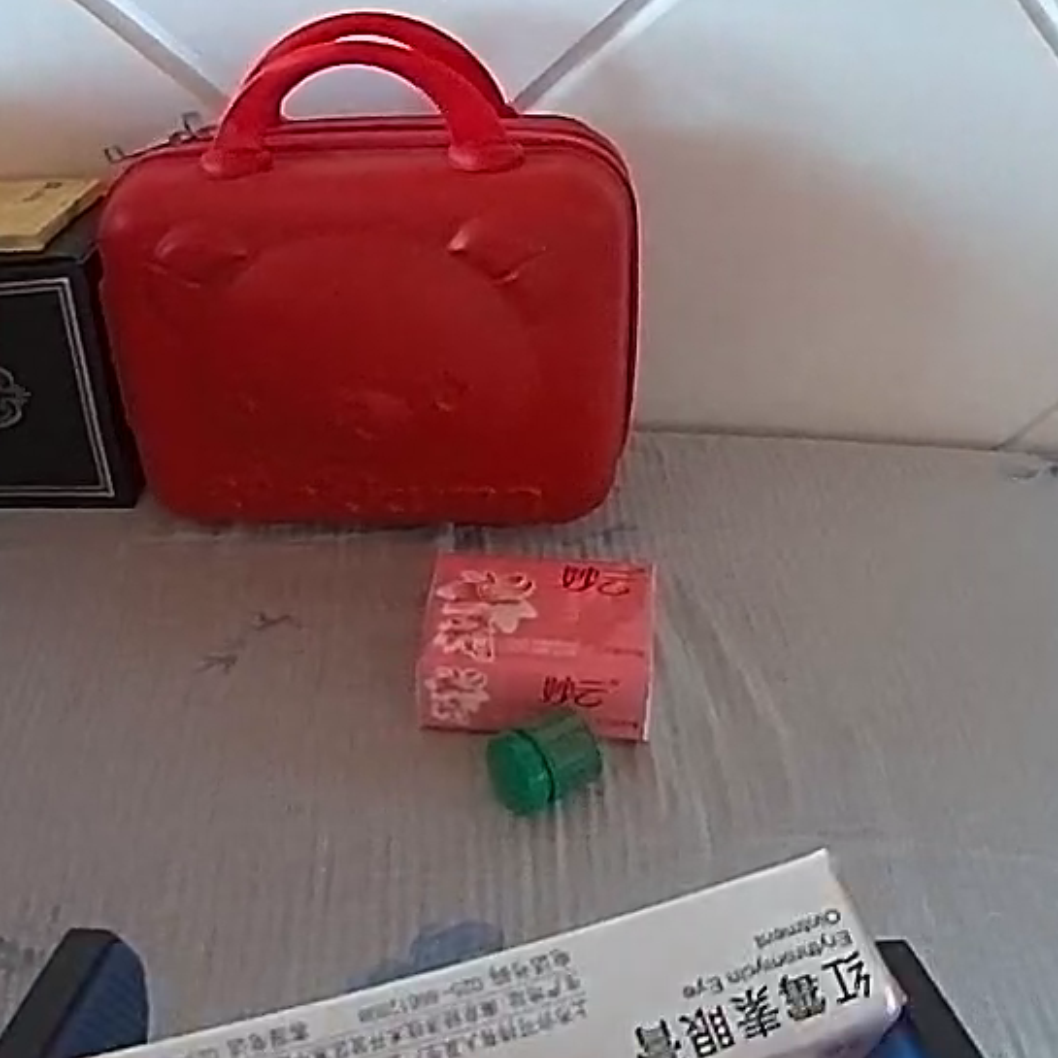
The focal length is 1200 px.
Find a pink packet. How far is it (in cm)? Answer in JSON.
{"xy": [529, 637], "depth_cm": 58.7}
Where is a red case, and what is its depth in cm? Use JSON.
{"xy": [387, 323], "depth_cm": 61.0}
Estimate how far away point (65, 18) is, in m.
0.65
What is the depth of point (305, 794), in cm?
58.2
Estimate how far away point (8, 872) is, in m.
0.54
